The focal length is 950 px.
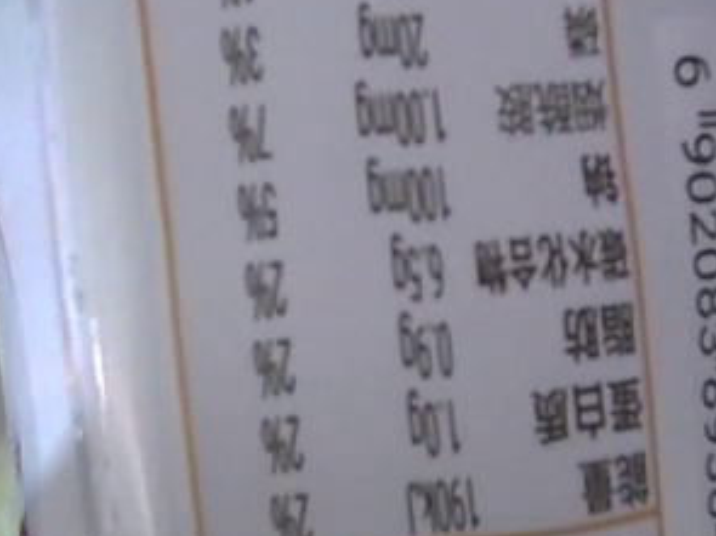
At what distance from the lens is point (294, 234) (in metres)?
0.06

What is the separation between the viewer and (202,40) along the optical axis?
60mm

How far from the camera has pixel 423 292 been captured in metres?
0.06

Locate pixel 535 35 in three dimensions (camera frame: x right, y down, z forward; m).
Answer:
(0.012, -0.015, 0.061)

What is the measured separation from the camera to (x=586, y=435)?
6.2 cm

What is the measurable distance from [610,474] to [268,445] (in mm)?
23

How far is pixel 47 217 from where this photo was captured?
2.52 inches

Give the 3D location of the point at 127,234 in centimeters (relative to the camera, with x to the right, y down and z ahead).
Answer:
(-1.5, -0.2, 6.2)

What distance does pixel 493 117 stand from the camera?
0.06 meters

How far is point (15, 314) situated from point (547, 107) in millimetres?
39

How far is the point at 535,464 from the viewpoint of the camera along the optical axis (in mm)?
62

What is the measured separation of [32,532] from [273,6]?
0.04 m

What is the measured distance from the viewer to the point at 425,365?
0.06 meters

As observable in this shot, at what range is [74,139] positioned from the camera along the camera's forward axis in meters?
0.06

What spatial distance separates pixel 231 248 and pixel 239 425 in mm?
11

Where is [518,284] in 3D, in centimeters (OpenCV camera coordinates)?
(1.1, 0.1, 6.2)

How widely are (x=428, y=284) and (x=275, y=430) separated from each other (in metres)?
0.01

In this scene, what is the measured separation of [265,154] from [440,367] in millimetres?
18
